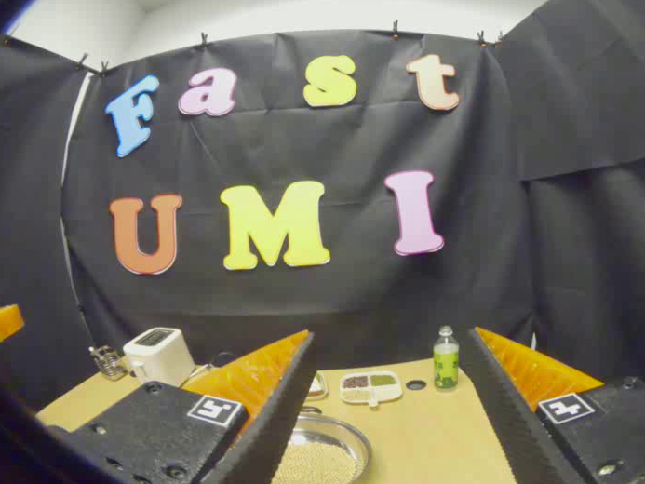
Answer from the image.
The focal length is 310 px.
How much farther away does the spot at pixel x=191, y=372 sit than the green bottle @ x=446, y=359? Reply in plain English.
The gap is 0.199 m.
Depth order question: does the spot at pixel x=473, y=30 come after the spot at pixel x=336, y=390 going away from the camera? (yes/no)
Yes.
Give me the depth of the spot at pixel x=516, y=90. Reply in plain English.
About 0.831 m.
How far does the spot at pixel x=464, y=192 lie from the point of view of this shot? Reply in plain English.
Roughly 0.954 m.
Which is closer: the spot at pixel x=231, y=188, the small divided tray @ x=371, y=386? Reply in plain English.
The small divided tray @ x=371, y=386 is closer.
